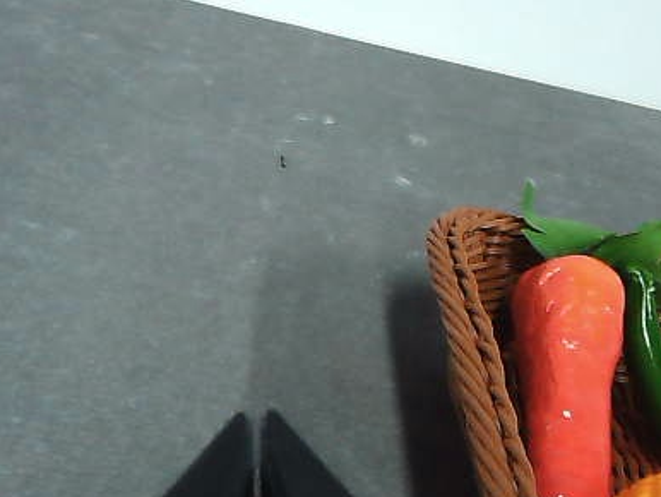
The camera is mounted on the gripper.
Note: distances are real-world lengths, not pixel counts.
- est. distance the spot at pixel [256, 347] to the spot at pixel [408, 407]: 6.8 cm
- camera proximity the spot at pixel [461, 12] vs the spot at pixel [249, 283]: The spot at pixel [249, 283]
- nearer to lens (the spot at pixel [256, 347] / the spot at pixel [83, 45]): The spot at pixel [256, 347]
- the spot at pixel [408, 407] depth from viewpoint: 32.5 cm
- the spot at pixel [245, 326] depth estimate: 34.1 cm
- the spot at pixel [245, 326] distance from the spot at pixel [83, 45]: 31.7 cm
